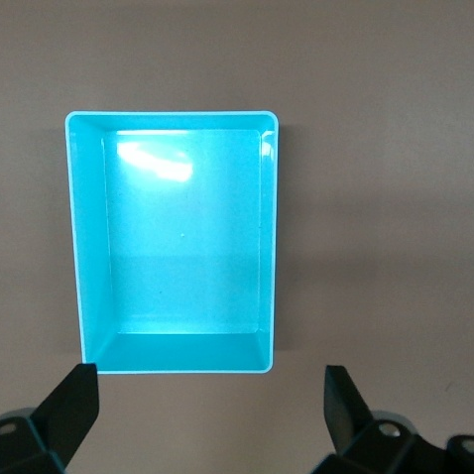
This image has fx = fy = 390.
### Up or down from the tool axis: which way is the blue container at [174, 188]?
up

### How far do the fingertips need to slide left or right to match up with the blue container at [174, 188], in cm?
left by 7.7

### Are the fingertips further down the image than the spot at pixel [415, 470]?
no

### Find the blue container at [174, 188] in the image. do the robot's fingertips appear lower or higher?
lower

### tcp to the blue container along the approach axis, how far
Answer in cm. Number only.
39.3

